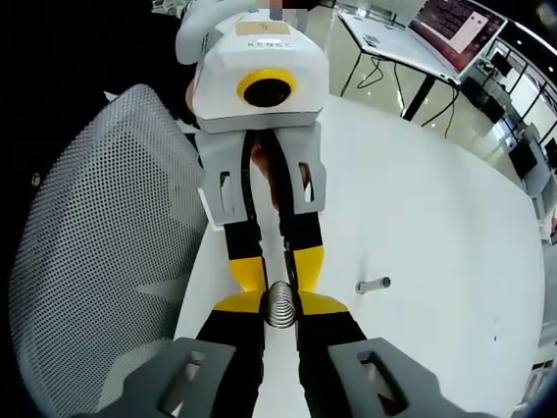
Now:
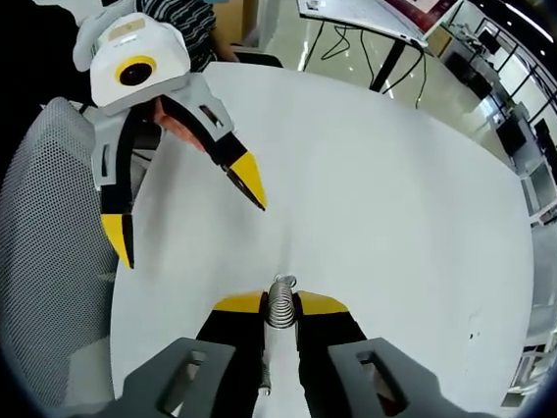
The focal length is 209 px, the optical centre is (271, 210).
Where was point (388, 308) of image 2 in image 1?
[435, 312]
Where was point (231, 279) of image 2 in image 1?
[319, 288]
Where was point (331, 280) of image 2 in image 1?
[396, 287]
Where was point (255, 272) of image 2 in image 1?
[339, 281]
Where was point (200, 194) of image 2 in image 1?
hidden
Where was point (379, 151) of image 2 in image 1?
[422, 180]
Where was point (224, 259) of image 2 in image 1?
hidden
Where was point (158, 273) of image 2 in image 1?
hidden
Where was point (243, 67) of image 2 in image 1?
hidden
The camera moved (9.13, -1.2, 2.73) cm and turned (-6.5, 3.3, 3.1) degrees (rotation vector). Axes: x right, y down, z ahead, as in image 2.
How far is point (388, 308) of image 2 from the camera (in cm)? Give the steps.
In image 1: (435, 312)
Lens distortion: too large to triangulate
Estimated depth ≈ 21.9 cm
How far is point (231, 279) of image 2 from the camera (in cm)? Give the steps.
In image 1: (319, 288)
Lens distortion: too large to triangulate
Estimated depth ≈ 21.7 cm
